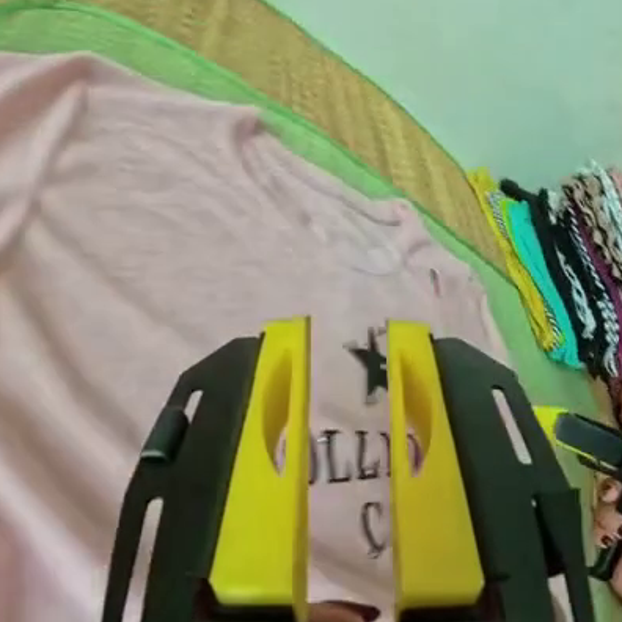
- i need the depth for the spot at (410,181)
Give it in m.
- 0.565m
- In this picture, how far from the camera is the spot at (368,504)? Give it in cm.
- 24.5cm
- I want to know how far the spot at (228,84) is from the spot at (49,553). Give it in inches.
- 14.6in
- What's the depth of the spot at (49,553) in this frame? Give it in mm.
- 129mm
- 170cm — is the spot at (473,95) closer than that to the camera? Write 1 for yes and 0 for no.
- 1
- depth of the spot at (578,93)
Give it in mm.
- 682mm
